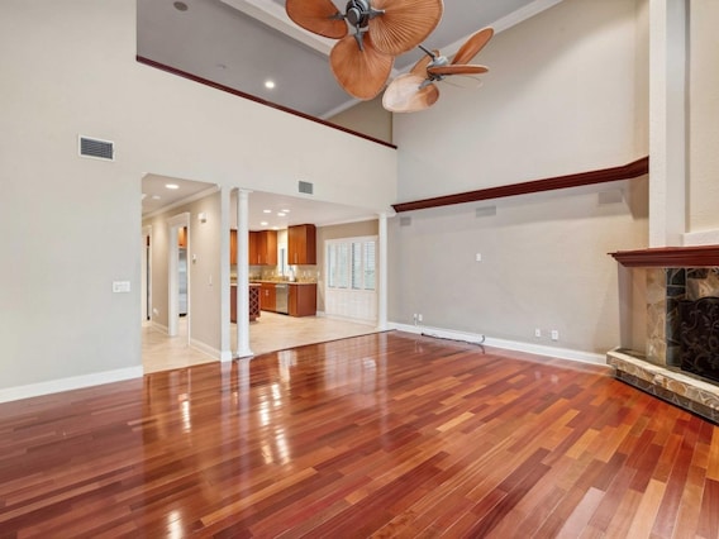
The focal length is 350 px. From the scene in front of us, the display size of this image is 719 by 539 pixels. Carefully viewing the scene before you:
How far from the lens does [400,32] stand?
2536mm

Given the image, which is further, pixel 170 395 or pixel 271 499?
pixel 170 395

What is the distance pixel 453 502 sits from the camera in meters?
2.03

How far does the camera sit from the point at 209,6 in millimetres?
5416

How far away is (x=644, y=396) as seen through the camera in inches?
148

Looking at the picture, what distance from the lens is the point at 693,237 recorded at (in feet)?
12.2

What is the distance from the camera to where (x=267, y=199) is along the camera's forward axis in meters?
6.14

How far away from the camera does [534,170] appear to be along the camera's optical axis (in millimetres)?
5577

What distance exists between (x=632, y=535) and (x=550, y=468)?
591mm

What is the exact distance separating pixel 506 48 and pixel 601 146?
237cm

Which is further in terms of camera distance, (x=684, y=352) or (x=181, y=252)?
(x=181, y=252)

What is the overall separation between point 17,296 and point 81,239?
806 millimetres

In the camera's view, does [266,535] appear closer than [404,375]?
Yes

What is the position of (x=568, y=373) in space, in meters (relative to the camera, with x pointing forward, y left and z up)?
(4.51, -2.65, -1.32)

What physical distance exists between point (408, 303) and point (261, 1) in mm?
5780

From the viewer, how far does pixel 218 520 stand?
73.2 inches

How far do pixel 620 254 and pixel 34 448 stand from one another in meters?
5.91

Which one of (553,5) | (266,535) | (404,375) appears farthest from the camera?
(553,5)

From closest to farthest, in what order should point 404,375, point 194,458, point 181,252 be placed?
point 194,458 → point 404,375 → point 181,252

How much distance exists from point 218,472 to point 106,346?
275cm

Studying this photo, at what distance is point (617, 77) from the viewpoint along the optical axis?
4.77 m

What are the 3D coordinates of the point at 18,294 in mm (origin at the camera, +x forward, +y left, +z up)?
(3563, 3492, -253)

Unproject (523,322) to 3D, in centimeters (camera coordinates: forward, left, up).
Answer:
(570, -262, -84)
